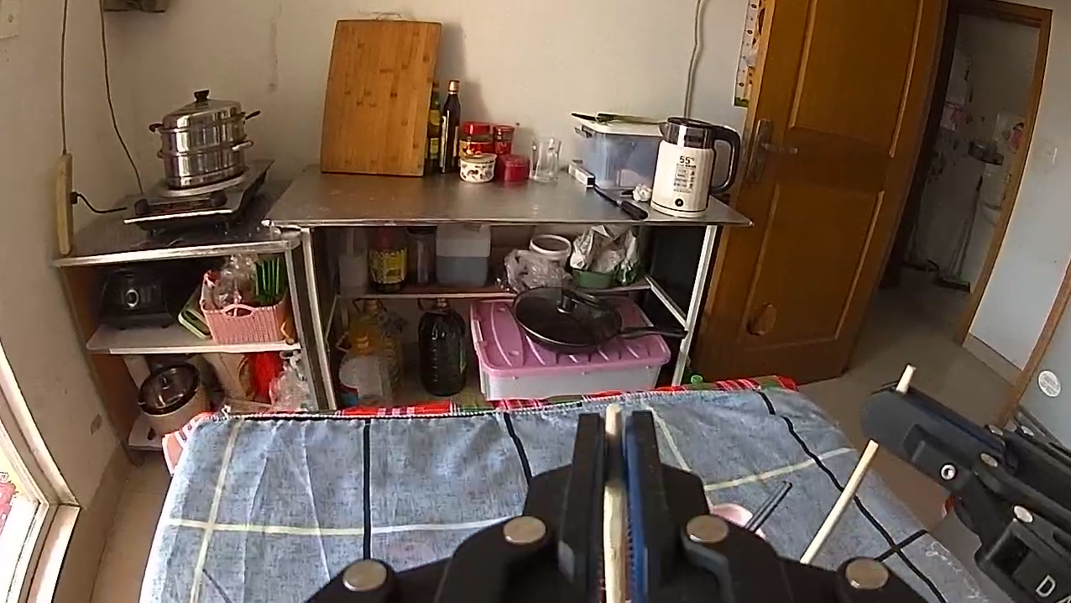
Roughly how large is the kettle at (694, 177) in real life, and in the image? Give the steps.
Physical size ≈ 23.5 cm
Endpoints: (689, 213), (703, 121)
Size in pixels = sqrt((703 - 689)^2 + (213 - 121)^2) = 93 px
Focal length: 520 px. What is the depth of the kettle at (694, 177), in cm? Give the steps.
Distance = focal length * physical size / size in pixels = 520 * 23.5 / 93 = 131.4 cm
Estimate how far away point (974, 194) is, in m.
3.235
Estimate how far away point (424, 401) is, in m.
1.546
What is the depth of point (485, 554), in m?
0.074
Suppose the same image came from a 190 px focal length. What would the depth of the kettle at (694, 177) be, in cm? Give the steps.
Distance = focal length * physical size / size in pixels = 190 * 23.5 / 93 = 48.0 cm
